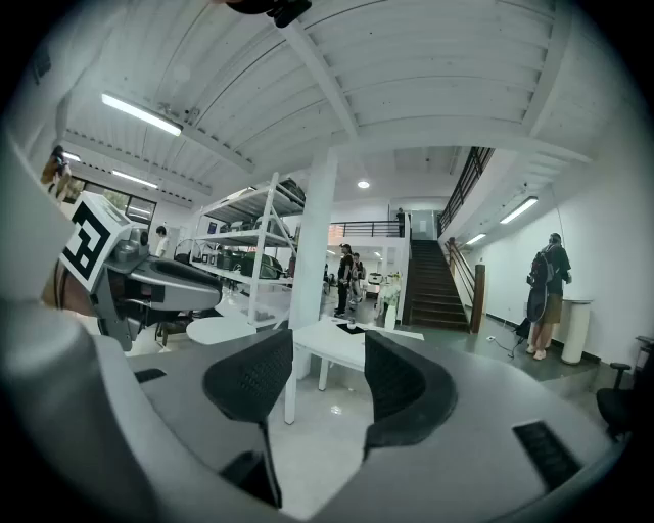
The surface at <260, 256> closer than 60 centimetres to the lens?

No.

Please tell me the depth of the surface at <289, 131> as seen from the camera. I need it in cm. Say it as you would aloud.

One hundred seventy-two centimetres.

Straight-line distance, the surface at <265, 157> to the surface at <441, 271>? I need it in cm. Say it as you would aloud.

Five hundred three centimetres.

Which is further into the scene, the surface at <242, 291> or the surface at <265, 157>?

The surface at <265, 157>.

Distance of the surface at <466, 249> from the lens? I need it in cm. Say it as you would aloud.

Three hundred ninety-one centimetres.

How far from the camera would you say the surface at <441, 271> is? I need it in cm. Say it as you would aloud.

Three hundred eighty-three centimetres.

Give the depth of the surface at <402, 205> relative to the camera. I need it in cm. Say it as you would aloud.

Six hundred forty centimetres.

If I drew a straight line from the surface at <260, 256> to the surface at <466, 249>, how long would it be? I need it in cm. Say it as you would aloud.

Five hundred fifty-seven centimetres.

